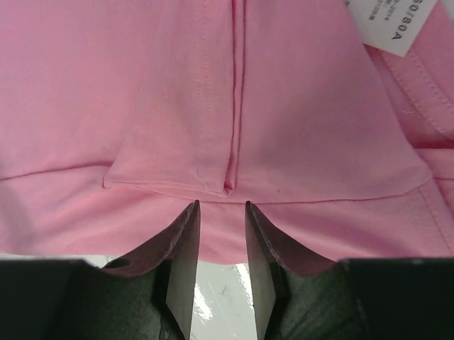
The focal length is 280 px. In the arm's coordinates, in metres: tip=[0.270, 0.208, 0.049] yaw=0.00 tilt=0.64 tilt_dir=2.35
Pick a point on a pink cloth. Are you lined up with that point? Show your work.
Pink cloth: pixel (144, 108)
Going straight down, the gripper lands at: (247, 182)
Error right in the picture ≈ -0.075 m
Error up in the picture ≈ 0.042 m
Picture right, in the arm's axes = (cos(yaw), sin(yaw)) = (cos(0.00), sin(0.00)) = (1.000, 0.000)
Picture up, in the arm's axes = (-sin(yaw), cos(yaw)) = (0.000, 1.000)
Move = error right · picture right + error up · picture up = -0.075 · (1.000, 0.000) + 0.042 · (0.000, 1.000) = (-0.075, 0.042) m
Goal = tip + move = (0.270, 0.208) + (-0.075, 0.042) = (0.195, 0.250) m
Length of the move = √((-0.075)² + 0.042²) = 0.086 m
Lined up (within 0.02 m)? 0.086 ≥ 0.02, so no
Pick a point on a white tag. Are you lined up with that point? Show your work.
White tag: pixel (390, 24)
Going straight down, the gripper lands at: (247, 182)
Error right in the picture ≈ 0.062 m
Error up in the picture ≈ 0.089 m
Picture right, in the arm's axes = (cos(yaw), sin(yaw)) = (cos(0.00), sin(0.00)) = (1.000, 0.000)
Picture up, in the arm's axes = (-sin(yaw), cos(yaw)) = (0.000, 1.000)
Move = error right · picture right + error up · picture up = 0.062 · (1.000, 0.000) + 0.089 · (0.000, 1.000) = (0.062, 0.089) m
Goal = tip + move = (0.270, 0.208) + (0.062, 0.089) = (0.332, 0.297) m
Length of the move = √(0.062² + 0.089²) = 0.108 m
Lined up (within 0.02 m)? 0.108 ≥ 0.02, so no
